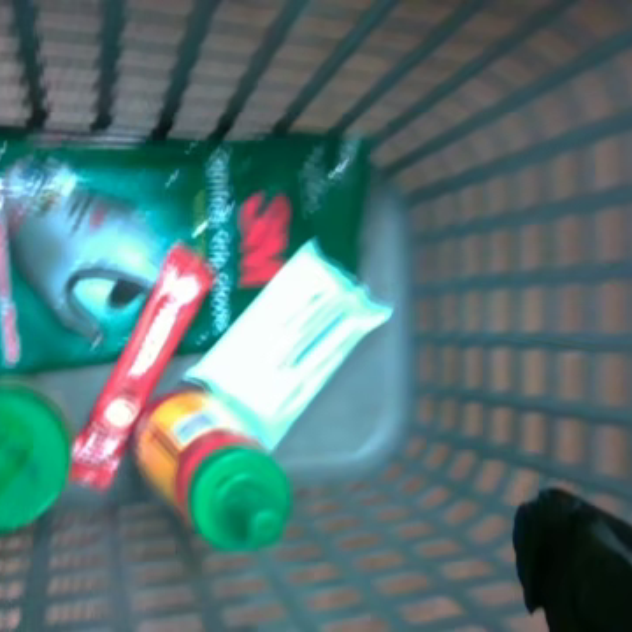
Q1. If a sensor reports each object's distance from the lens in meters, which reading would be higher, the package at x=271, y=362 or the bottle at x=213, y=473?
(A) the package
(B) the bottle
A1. A

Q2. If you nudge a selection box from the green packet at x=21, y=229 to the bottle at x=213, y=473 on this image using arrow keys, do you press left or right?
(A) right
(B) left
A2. A

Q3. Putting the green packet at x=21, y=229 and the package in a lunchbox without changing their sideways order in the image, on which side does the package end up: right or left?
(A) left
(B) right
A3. B

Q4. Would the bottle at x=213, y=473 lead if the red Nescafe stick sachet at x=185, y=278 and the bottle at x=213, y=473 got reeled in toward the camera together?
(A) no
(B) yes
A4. B

